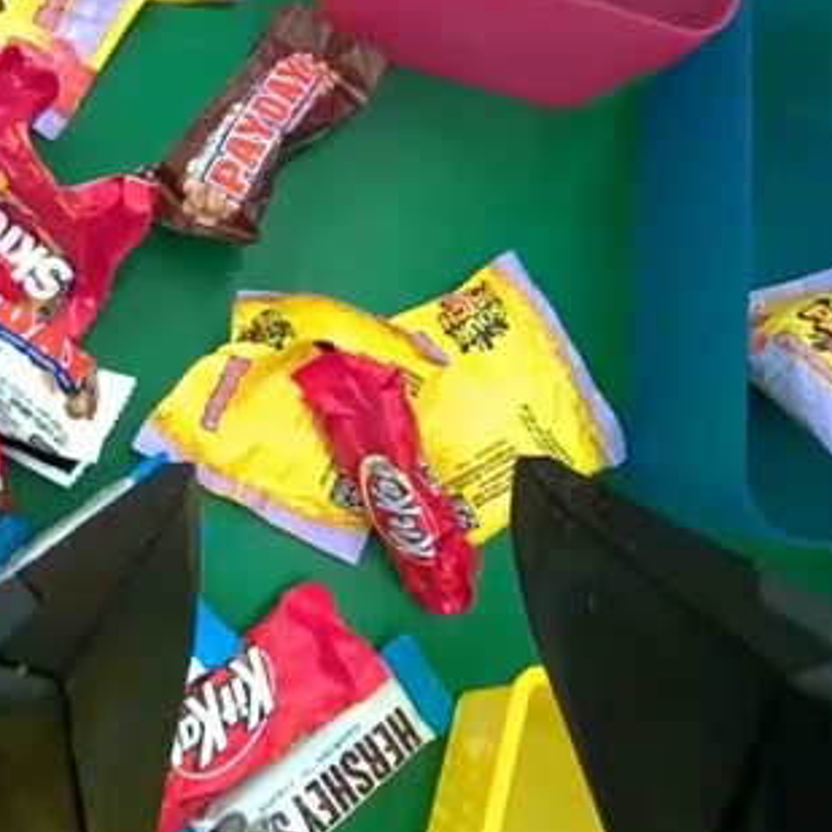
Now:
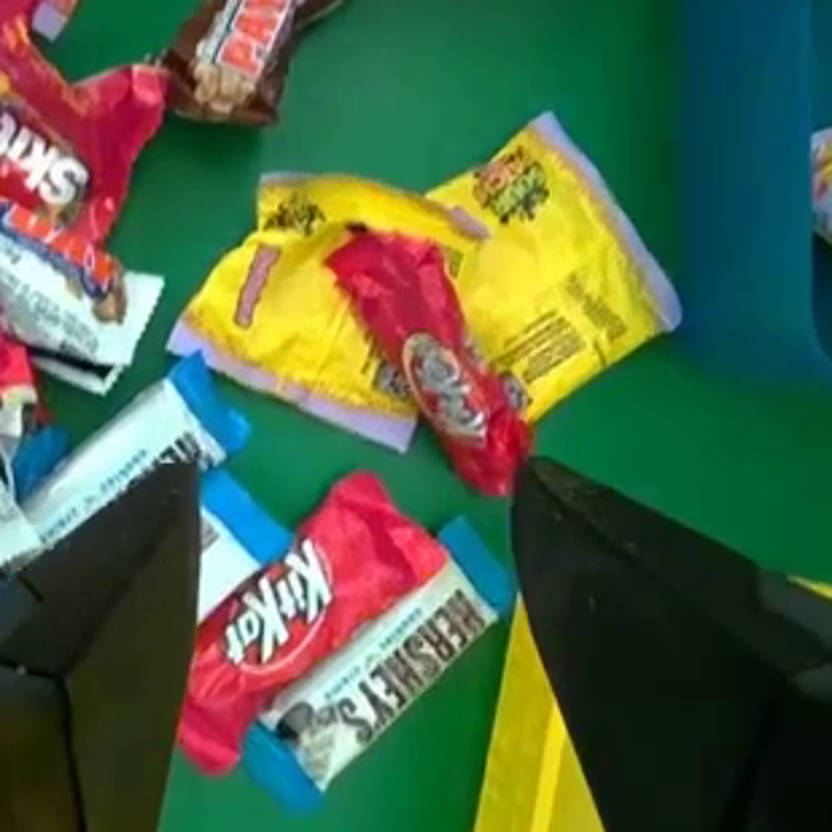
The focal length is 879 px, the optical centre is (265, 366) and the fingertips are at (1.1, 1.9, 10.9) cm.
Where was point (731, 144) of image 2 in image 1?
[678, 295]
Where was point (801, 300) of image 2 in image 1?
[735, 445]
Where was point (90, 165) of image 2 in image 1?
[75, 265]
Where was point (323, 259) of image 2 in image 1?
[290, 374]
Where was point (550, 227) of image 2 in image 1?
[507, 359]
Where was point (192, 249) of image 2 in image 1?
[166, 353]
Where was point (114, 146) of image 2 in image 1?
[100, 249]
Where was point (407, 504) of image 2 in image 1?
[354, 618]
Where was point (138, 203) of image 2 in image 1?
[118, 305]
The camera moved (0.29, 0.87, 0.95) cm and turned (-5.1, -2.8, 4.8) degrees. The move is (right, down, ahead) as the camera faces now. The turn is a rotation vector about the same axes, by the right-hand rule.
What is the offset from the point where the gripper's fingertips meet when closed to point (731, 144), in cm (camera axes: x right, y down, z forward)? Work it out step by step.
In image 1: (678, 295)
Lens distortion: small, but there's too little parallax to triangulate reliably
Depth ≈ 25.9 cm
Right of the camera ≈ 13.9 cm
Down from the camera ≈ -6.6 cm
Offset = (right, down, depth) − fingertips = (13.9, -6.6, 25.9) − (1.1, 1.9, 10.9) = (12.8, -8.5, 15.0) cm
If I closed now, would that point be between the fingertips? no
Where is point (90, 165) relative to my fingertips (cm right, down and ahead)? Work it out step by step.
In image 1: (75, 265)
Lens distortion: small
Corrected for the turn = (75, 265) rotated by (5.1, 2.8, -4.8) degrees = (106, 201)
Shift in y = 201 − 165 = 36 px
Pixels from centre = 201 − 366 = -165 px
Depth = (focal length × move down − pixels from centre × move ahead) ÷ shift = (879 × 0.87 − (-165) × 0.95) ÷ 36 = (764.73 − (-156.75)) ÷ 36 = 921.48 ÷ 36 = 25.6 cm
Right of the camera = (x − centre x) × depth ÷ focal length = (90 − 265) × 25.6 ÷ 879 = -5.1 cm
Down from the camera = (y − centre y) × depth ÷ focal length = (165 − 366) × 25.6 ÷ 879 = -5.9 cm
Offset = (right, down, depth) − fingertips = (-5.1, -5.9, 25.6) − (1.1, 1.9, 10.9) = (-6.2, -7.8, 14.7) cm
If I closed now, would that point be between the fingertips? no
